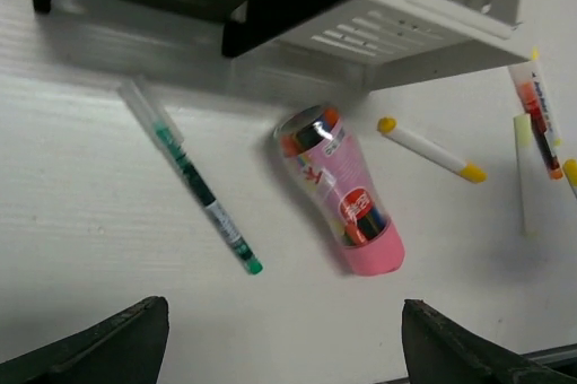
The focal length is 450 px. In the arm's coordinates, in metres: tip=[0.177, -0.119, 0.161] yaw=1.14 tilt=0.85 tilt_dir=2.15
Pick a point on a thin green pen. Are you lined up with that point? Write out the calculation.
Thin green pen: pixel (142, 104)
Going straight down, the gripper lands at: (166, 245)
Offset right in the image ≈ -0.010 m
Offset up in the image ≈ 0.084 m
Image right, in the arm's axes = (cos(yaw), sin(yaw)) = (cos(1.14), sin(1.14)) = (0.418, 0.909)
Image up, in the arm's axes = (-sin(yaw), cos(yaw)) = (-0.909, 0.418)
Move = offset right × image right + offset up × image up = -0.010 × (0.418, 0.909) + 0.084 × (-0.909, 0.418) = (-0.081, 0.026) m
Goal = tip + move = (0.177, -0.119) + (-0.081, 0.026) = (0.096, -0.093) m
Length of the move = √((-0.081)² + 0.026²) = 0.085 m
Lined up (within 0.02 m)? 0.085 ≥ 0.02, so no
